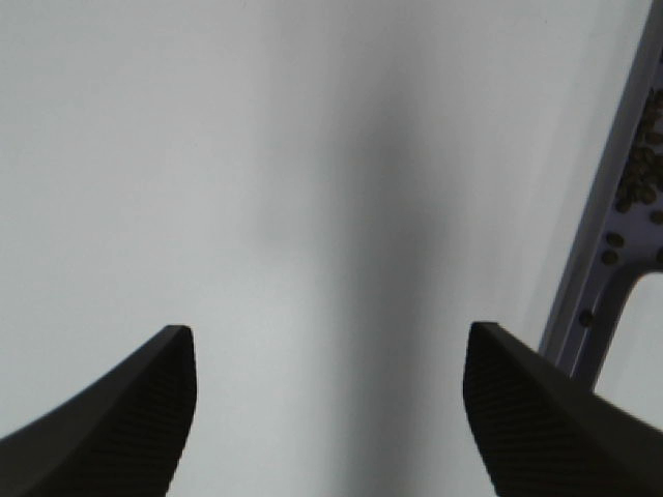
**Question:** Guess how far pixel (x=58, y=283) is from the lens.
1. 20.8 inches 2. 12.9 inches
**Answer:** 2.

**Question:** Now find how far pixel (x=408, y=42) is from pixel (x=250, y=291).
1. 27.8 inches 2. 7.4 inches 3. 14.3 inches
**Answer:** 2.

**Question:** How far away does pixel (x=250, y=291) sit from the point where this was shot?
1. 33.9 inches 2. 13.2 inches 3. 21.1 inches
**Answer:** 2.

